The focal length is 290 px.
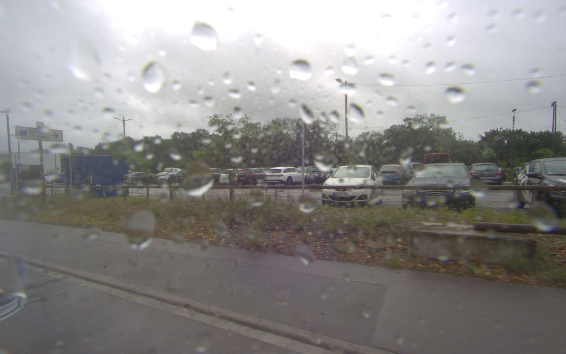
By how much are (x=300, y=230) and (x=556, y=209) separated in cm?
574

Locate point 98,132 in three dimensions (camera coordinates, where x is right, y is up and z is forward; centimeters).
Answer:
(-876, 228, 1370)

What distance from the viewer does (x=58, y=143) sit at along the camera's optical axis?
13.1 m

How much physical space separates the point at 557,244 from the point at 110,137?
52.2ft

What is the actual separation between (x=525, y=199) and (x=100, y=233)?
11688mm

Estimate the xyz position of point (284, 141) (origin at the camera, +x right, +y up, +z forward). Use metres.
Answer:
(0.03, 1.21, 9.02)

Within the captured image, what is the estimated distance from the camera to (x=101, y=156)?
1586 cm

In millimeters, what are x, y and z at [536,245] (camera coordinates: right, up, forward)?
(3371, -806, 3853)

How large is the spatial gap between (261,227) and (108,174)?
13.5 meters

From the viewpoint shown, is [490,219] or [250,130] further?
[250,130]

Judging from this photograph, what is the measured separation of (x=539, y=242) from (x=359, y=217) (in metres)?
2.96

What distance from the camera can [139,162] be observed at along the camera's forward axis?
10547mm

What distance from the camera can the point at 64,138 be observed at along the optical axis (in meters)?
13.0

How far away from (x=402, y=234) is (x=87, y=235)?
707 cm

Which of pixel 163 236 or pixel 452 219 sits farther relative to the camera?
pixel 163 236

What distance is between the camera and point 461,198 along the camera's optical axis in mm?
7149

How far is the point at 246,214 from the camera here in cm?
724

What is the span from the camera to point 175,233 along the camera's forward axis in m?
6.78

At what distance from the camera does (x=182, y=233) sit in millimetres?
6564

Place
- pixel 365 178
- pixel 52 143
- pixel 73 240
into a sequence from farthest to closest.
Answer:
pixel 52 143, pixel 365 178, pixel 73 240

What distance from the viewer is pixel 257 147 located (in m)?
8.64

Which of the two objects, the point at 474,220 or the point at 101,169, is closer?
the point at 474,220

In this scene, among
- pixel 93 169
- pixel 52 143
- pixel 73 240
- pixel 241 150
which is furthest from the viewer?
pixel 93 169
